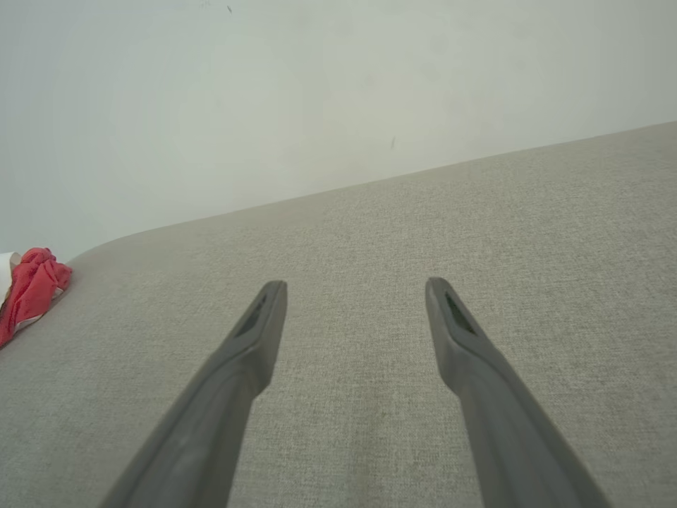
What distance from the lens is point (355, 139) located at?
61.0 cm

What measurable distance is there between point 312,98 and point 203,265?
36.3 cm

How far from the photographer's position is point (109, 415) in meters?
0.233

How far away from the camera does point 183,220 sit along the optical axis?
2.619 feet

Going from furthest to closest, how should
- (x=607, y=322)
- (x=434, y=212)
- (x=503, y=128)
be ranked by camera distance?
(x=503, y=128) > (x=434, y=212) > (x=607, y=322)

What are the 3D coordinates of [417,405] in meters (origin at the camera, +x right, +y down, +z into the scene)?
(0.039, 0.075, 0.164)

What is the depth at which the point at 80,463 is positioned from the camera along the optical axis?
0.693 feet

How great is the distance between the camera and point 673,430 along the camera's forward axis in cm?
11.8

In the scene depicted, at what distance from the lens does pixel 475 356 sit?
0.248ft

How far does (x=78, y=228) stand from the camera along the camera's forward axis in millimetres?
888

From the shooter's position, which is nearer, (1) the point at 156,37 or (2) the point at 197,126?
(1) the point at 156,37

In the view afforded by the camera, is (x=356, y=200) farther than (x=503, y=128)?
No

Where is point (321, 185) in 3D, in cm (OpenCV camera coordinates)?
(-3.0, -12.8, 67.1)

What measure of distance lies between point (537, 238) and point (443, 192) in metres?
0.129

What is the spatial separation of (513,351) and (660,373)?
0.206 feet

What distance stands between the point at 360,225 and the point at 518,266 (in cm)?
15.5

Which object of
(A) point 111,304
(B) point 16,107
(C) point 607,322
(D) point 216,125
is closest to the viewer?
(C) point 607,322

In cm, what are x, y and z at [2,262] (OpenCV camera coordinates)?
(-38.7, 1.0, 41.6)

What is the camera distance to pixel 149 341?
0.929 ft

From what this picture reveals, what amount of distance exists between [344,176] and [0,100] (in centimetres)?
71.3

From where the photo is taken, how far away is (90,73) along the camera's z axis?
0.661m

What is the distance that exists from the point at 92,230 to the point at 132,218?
13.6 centimetres

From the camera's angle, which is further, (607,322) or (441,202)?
(441,202)
